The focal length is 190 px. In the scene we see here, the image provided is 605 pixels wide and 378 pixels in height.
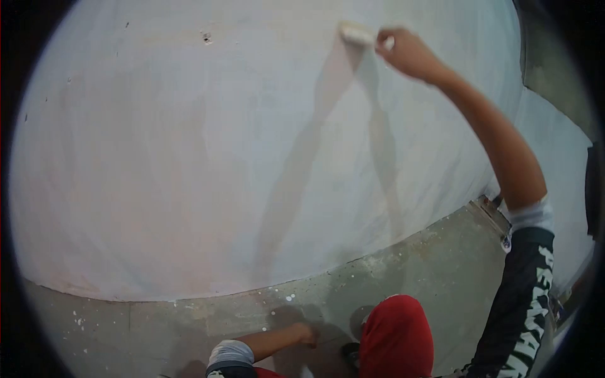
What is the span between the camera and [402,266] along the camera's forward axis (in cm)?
93.3

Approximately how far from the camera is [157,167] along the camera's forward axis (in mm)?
307

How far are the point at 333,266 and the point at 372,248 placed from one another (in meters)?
0.230

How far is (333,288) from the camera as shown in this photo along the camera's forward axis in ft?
2.643

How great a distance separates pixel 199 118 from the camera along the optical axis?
28.9 cm

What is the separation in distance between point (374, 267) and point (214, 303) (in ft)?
2.621

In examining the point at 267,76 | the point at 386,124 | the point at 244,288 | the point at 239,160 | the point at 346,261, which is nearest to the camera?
the point at 267,76

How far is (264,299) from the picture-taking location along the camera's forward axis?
708 millimetres

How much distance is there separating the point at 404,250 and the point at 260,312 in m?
0.886

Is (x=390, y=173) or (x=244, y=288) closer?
(x=390, y=173)

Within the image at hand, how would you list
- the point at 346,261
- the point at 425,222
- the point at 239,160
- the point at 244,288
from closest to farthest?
the point at 239,160
the point at 244,288
the point at 346,261
the point at 425,222

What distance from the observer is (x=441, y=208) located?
117.7 cm

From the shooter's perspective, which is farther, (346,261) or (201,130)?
(346,261)

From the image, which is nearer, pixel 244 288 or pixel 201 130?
pixel 201 130

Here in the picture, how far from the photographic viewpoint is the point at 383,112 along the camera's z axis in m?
0.444

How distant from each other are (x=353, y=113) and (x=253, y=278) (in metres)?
0.662

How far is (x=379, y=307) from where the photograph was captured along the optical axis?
1.225ft

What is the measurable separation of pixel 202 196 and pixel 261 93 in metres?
0.256

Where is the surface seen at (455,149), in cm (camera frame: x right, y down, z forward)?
(75.1, -20.6, 73.6)

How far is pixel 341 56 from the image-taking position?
0.316 m

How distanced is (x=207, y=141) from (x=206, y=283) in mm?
534

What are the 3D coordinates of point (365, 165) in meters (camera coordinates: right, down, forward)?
(0.170, -0.074, 0.533)

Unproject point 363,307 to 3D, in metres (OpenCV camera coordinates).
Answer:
(0.262, 0.524, 0.729)
